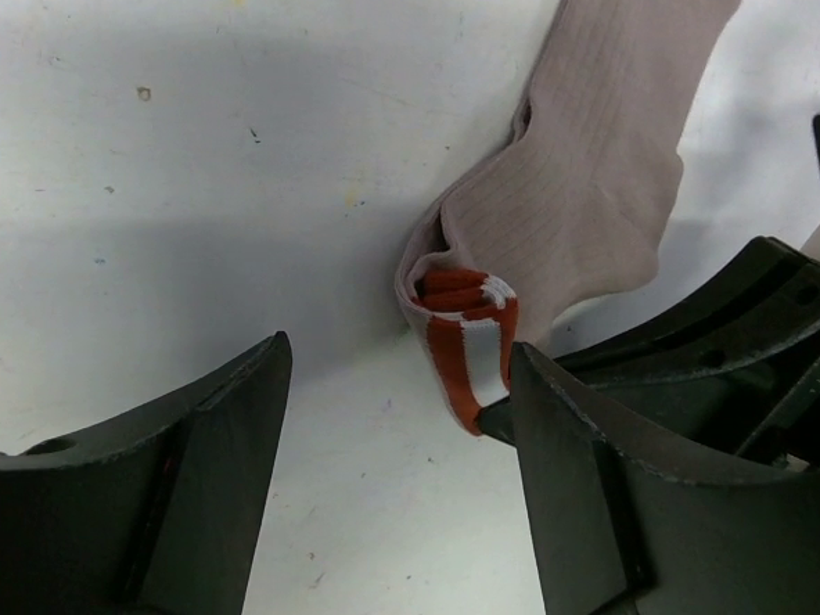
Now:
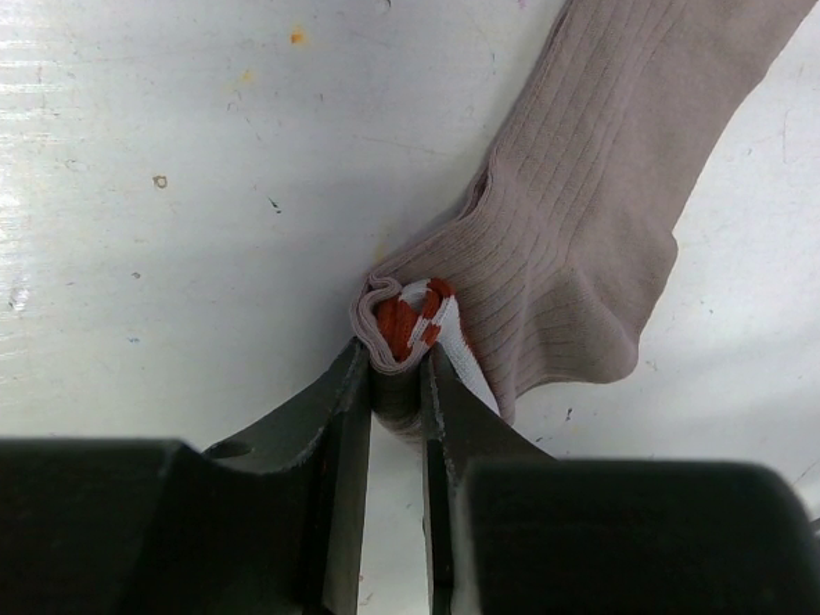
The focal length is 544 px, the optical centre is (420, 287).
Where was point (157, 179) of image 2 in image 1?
[140, 90]
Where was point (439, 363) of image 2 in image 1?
on the gripper
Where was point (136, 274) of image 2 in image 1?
[109, 189]
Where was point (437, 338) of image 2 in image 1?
moved
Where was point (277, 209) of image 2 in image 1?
[256, 139]
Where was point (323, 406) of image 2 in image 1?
on the gripper
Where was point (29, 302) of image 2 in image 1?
out of view
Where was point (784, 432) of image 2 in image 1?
hidden
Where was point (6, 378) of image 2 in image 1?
out of view
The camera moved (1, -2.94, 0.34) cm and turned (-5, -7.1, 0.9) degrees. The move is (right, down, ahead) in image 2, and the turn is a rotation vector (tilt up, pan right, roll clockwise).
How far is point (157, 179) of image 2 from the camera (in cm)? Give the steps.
In image 1: (140, 90)
Lens distortion: small
Without the rotation = (140, 90) rotated by (5, 7.1, -0.9) degrees = (209, 51)
Shift in y = 51 - 179 = -128 px
Pixels from centre = 51 - 287 = -236 px
Depth = (focal length * move down - pixels from centre * move ahead) / shift = (544 * (-2.94) - (-236) * 0.34) / (-128) = (-1599.36 - (-80.24)) / (-128) = -1519.12 / (-128) = 11.9 cm
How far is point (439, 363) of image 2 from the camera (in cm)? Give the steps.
In image 1: it moves with the camera, so can't triangulate
Estimated depth ~ 12.1 cm
